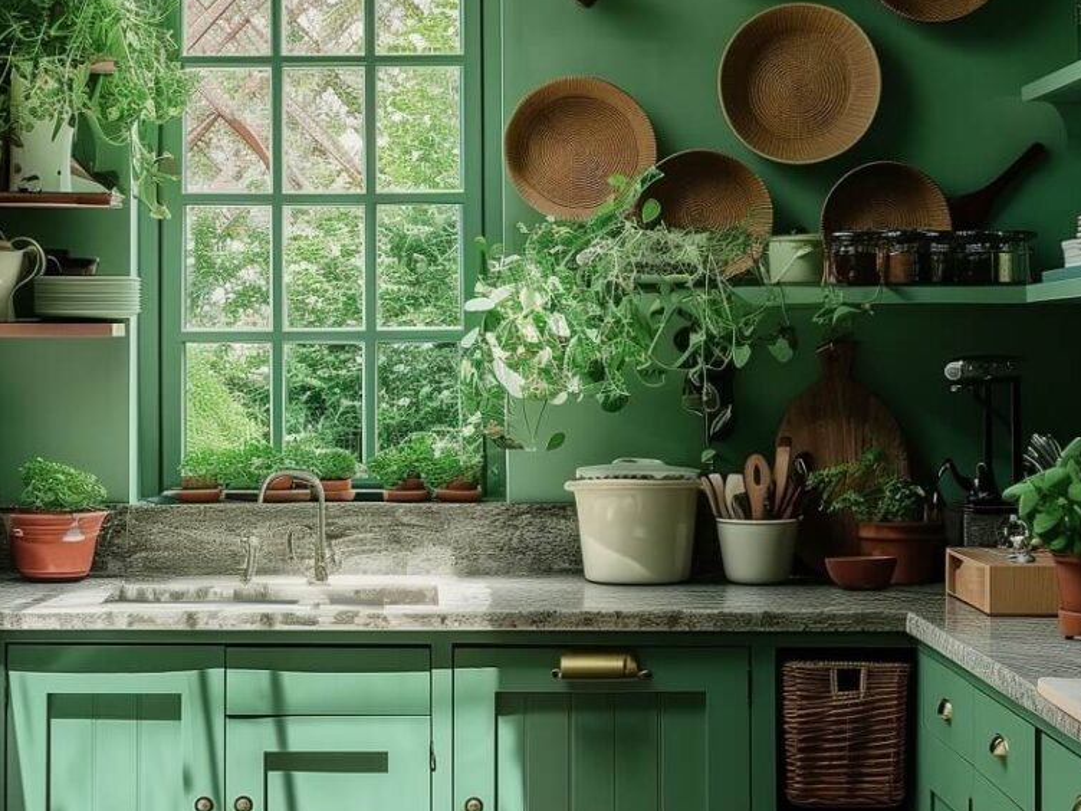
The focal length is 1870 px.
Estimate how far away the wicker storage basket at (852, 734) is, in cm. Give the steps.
Endpoints: (845, 660), (845, 810)
Physical size ≈ 29.2 cm
Size in pixels = 810 − 660 = 150 px
Distance from the camera = focal length × physical size / size in pixels = 1870 × 29.2 / 150 = 364.0 cm
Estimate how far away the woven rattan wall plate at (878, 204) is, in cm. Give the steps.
Endpoints: (820, 216), (950, 207)
Physical size ≈ 30.4 cm
Size in pixels = √((950 − 820)² + (216 − 207)²) = 130 px
Distance from the camera = focal length × physical size / size in pixels = 1870 × 30.4 / 130 = 437.3 cm
